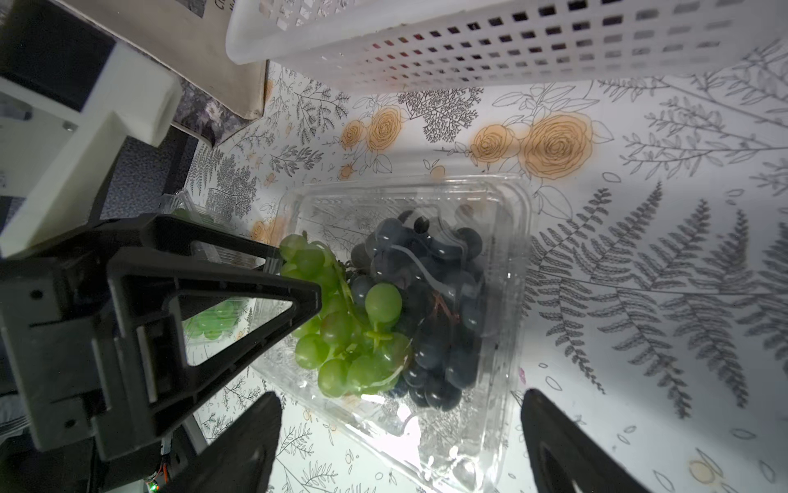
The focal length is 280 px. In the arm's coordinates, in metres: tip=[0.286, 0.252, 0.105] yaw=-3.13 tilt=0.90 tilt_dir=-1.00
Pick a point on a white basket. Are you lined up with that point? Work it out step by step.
White basket: pixel (390, 47)
Where the gripper would land, going straight down: (483, 372)
Gap right in the image ≈ -0.018 m
Gap up in the image ≈ 0.173 m
Image right, in the arm's axes = (cos(yaw), sin(yaw)) = (cos(-3.13), sin(-3.13)) = (-1.000, -0.012)
Image up, in the arm's axes = (-sin(yaw), cos(yaw)) = (0.012, -1.000)
Move = gap right × image right + gap up × image up = -0.018 × (-1.000, -0.012) + 0.173 × (0.012, -1.000) = (0.020, -0.173) m
Goal = tip + move = (0.286, 0.252) + (0.020, -0.173) = (0.306, 0.079) m
Length of the move = √(0.020² + (-0.173)²) = 0.174 m
Lined up (within 0.02 m)? 0.174 ≥ 0.02, so no
